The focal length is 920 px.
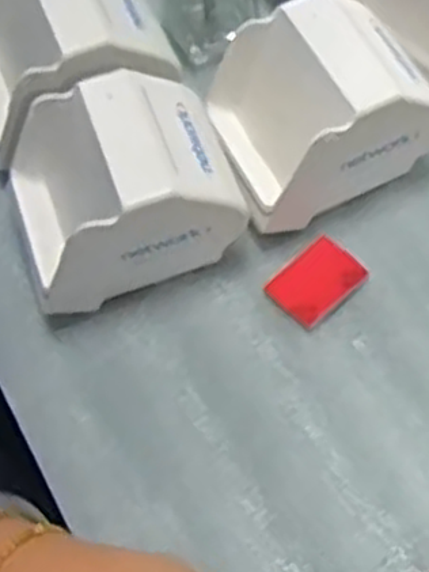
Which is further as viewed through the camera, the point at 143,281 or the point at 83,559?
the point at 143,281

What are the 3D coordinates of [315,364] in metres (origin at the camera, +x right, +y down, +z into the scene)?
(0.056, 0.043, 0.500)

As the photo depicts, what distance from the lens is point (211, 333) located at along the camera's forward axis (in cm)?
51.5

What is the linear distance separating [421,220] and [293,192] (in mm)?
88

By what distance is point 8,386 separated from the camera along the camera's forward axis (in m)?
0.508

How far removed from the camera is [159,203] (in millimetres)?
462

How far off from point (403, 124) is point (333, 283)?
0.312 feet

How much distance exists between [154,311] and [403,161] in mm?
169

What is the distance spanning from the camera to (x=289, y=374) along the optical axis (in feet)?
1.637

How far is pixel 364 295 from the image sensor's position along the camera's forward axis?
51.4 cm

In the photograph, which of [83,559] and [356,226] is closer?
[83,559]

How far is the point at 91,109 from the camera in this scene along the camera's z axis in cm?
48.8

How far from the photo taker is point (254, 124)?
55.8 centimetres

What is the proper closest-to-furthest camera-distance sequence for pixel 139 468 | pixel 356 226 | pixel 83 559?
pixel 83 559 < pixel 139 468 < pixel 356 226

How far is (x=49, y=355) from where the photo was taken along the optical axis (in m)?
0.517

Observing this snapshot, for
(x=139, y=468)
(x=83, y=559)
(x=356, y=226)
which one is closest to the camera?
(x=83, y=559)

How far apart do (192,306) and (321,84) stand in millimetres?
147

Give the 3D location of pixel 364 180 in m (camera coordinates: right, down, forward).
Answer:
(0.087, -0.061, 0.526)

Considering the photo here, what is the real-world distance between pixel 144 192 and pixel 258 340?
10.9cm

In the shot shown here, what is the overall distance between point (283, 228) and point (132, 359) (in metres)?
0.112

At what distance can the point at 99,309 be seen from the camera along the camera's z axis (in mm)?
526

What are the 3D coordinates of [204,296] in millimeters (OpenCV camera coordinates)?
(-5, 6, 525)
